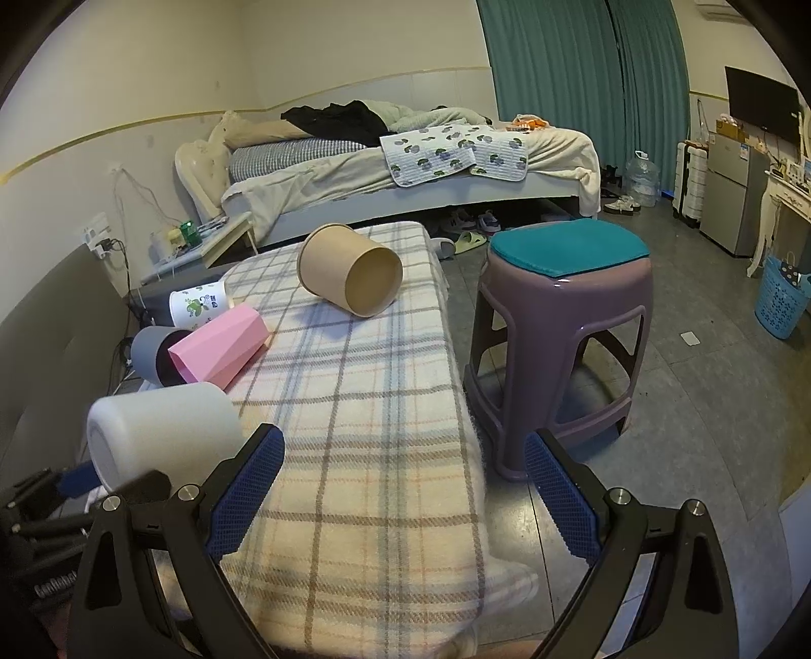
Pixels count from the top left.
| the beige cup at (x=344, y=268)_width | 72 millimeters |
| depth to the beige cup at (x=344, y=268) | 277 millimeters |
